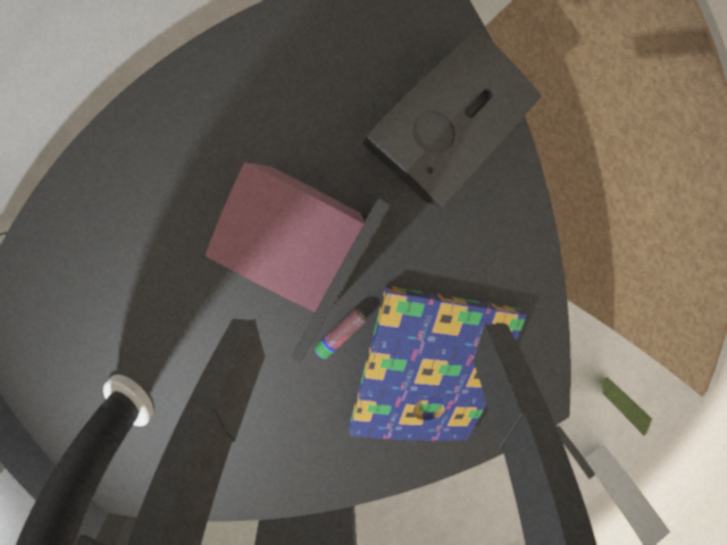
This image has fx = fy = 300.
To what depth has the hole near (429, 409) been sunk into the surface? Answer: 0.4 inches
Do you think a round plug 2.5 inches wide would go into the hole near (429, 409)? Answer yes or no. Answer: No
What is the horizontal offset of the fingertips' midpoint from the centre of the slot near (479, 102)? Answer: 6.5 inches
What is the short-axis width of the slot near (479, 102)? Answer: 0.4 inches
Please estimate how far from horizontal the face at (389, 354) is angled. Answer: 0°
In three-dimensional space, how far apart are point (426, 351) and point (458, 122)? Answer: 9.3 inches
